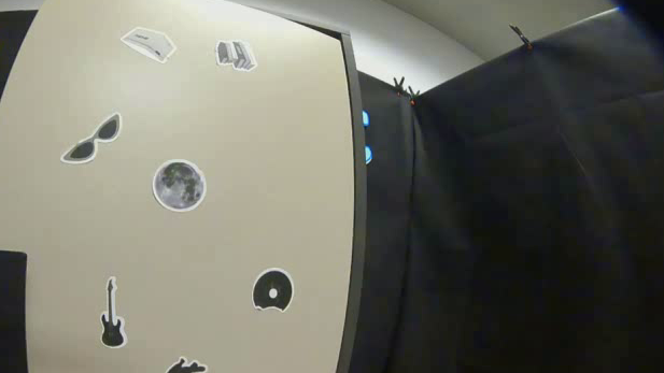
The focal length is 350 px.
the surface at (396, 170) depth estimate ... 50.5 in.
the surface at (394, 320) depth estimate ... 44.9 in.
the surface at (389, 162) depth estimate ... 50.2 in.
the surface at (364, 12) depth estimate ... 70.6 in.
